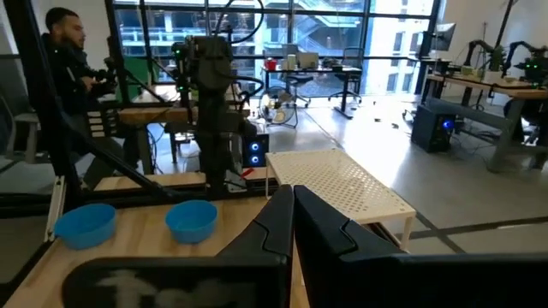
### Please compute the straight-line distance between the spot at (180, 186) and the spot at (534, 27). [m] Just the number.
4.91

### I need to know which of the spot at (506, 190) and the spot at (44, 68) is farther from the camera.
spot at (506, 190)

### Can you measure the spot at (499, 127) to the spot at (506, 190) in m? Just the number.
0.71

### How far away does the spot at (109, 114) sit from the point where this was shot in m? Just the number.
1.71

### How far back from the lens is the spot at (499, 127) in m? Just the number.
2.86

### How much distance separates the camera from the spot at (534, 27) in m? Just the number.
3.59

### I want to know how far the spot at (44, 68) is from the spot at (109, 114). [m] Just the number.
1.24

